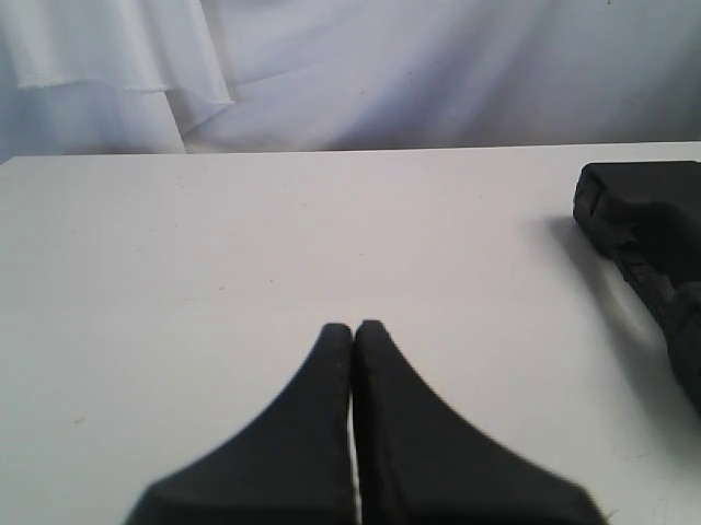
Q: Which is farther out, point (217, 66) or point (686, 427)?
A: point (217, 66)
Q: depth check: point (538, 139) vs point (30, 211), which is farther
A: point (538, 139)
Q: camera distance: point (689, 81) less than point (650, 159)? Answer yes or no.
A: no
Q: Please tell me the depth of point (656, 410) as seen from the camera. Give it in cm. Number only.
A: 32.5
